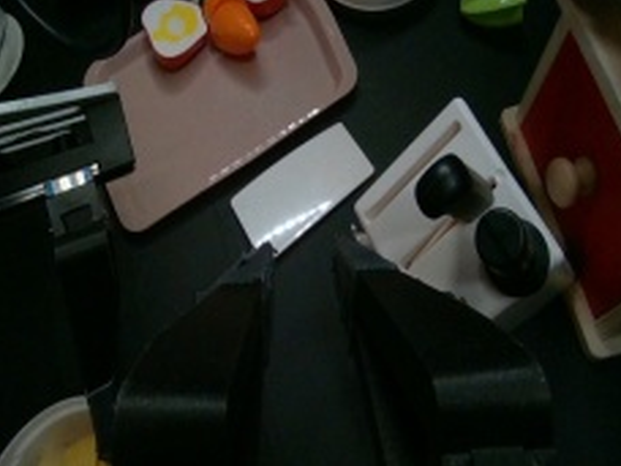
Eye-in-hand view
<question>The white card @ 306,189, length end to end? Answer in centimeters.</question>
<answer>Approximately 10.3 centimeters.</answer>
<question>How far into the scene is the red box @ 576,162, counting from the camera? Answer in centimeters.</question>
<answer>The camera is 26.3 centimeters from the red box @ 576,162.</answer>
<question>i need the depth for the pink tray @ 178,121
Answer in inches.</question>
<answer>It's about 14.5 inches away.</answer>
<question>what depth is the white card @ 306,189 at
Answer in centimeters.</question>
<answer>Maybe 33.4 centimeters.</answer>
